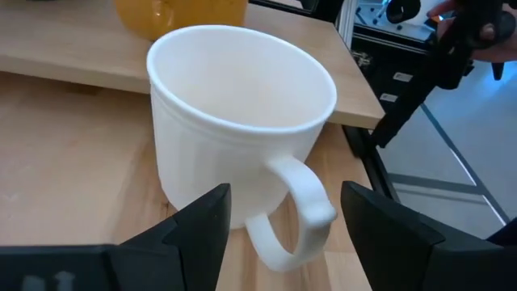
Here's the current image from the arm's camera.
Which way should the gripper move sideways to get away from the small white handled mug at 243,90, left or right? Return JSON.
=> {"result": "right"}
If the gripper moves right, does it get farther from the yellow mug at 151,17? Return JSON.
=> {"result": true}
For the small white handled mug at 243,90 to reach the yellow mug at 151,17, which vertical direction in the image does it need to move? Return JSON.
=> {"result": "up"}
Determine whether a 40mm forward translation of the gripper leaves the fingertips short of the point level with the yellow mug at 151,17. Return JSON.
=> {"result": true}
